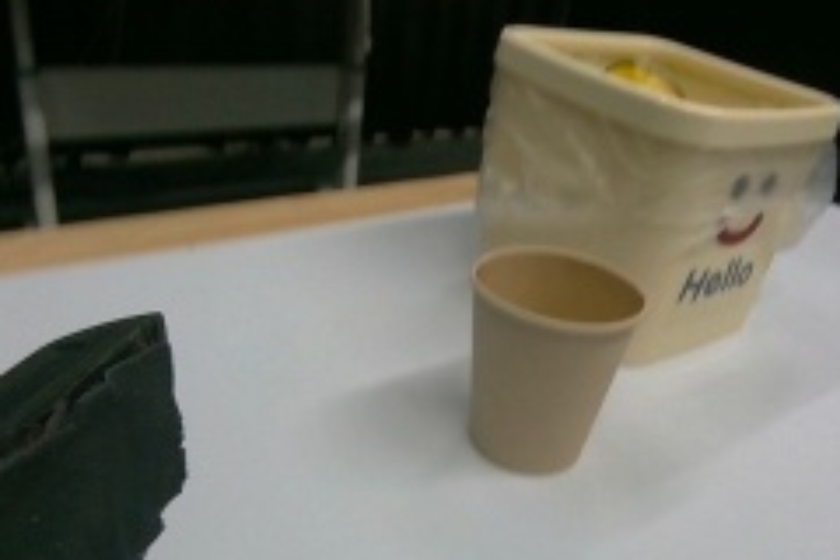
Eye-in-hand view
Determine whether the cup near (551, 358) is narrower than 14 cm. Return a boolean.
True
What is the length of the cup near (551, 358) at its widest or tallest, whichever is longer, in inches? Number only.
3.9
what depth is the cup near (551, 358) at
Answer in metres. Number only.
0.297
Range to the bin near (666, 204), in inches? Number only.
14.7
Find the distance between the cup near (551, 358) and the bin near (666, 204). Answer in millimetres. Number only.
123
